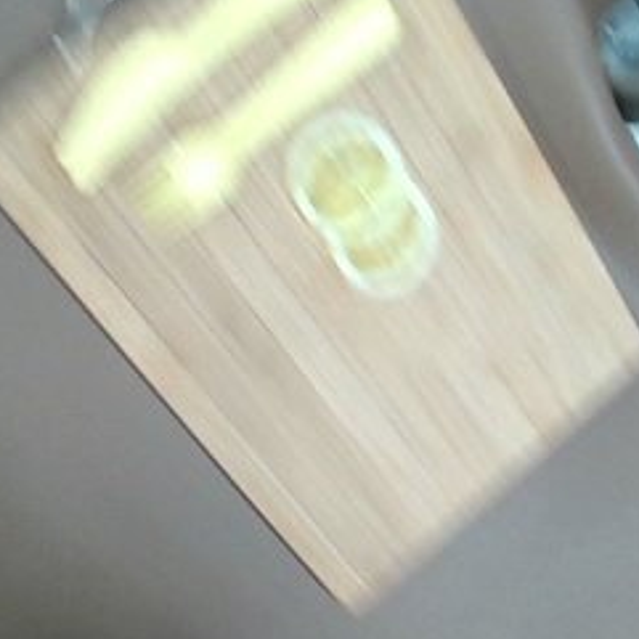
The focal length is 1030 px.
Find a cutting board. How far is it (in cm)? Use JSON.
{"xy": [300, 232], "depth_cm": 52.1}
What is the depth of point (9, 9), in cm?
46.5
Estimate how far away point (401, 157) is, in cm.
52.9
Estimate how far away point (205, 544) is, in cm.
57.1
